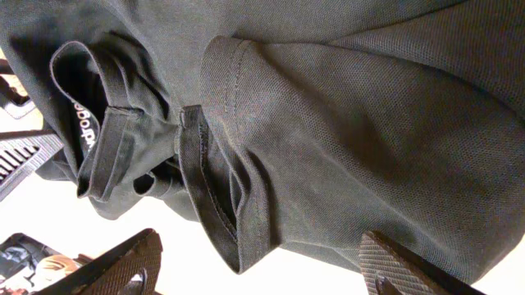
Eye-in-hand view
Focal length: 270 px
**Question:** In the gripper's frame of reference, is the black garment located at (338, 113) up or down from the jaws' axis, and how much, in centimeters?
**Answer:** Shift 3.8 centimeters up.

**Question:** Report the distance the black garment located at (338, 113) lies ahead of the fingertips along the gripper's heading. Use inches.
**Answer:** It's 1.3 inches.

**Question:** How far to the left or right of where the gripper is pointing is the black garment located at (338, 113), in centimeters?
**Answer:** 3.2 centimeters to the right or so.

